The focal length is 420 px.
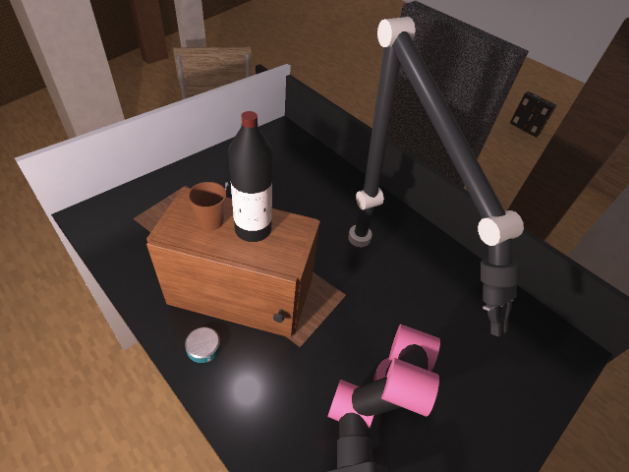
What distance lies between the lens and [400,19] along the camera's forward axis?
2.935ft

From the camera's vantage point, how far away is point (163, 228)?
98.3 centimetres

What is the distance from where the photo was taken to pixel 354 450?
0.806m

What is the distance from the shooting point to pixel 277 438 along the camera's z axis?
37.30 inches

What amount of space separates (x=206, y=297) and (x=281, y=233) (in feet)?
0.844

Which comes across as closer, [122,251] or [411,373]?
[411,373]

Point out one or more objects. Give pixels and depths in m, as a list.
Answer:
- cup (208, 198): 0.996 m
- can (202, 344): 1.041 m
- bottle (251, 180): 0.836 m

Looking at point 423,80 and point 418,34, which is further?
point 418,34

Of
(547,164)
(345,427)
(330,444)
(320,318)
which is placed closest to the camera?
(345,427)

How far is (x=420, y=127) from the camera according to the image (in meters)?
2.369

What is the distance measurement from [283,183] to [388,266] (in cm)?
49.2

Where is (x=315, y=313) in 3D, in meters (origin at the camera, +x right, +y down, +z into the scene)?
(0.004, 0.215, 1.167)

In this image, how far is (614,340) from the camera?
3.741 feet

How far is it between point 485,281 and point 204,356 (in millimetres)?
668

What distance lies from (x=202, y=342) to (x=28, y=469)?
49.34 inches

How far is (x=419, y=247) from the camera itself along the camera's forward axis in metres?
1.363

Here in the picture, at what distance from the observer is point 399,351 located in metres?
0.885

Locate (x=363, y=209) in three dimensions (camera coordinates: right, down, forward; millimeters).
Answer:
(144, -77, 1239)
